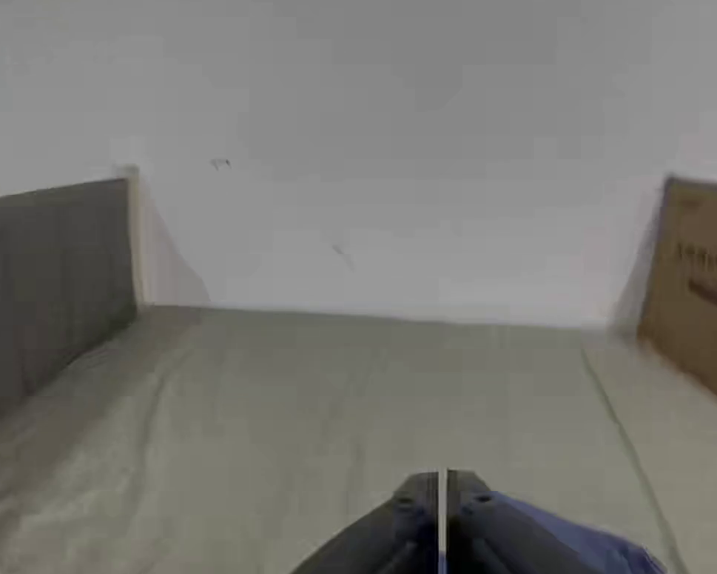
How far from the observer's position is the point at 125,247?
1035 millimetres

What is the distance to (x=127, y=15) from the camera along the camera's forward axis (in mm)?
956

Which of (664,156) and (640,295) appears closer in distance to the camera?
(664,156)

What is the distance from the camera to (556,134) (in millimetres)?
979

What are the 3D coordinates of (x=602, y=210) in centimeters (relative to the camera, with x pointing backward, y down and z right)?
(-101.9, -22.1, 66.8)

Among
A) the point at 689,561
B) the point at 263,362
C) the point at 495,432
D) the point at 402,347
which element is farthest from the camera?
the point at 402,347

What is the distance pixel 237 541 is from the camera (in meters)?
0.41

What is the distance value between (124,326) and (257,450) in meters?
0.66

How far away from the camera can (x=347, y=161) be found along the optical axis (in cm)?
103.8

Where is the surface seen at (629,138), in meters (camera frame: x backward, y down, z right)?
(-0.958, -0.431, 0.735)

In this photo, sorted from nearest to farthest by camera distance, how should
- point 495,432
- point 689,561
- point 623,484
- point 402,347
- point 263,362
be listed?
point 689,561 → point 623,484 → point 495,432 → point 263,362 → point 402,347

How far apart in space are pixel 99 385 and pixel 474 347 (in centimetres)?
84.3

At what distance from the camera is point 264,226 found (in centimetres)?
109.3

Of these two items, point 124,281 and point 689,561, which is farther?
point 124,281

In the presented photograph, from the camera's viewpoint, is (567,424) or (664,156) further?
(664,156)

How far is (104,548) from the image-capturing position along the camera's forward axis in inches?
14.59

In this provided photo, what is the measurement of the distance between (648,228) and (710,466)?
0.77 metres

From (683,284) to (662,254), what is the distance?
0.14m

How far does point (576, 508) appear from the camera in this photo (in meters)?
0.45

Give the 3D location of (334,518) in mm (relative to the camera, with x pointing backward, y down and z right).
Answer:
(-460, 277, -38)

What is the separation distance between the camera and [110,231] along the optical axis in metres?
0.96

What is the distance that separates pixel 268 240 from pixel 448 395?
622mm

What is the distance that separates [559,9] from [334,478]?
1202mm
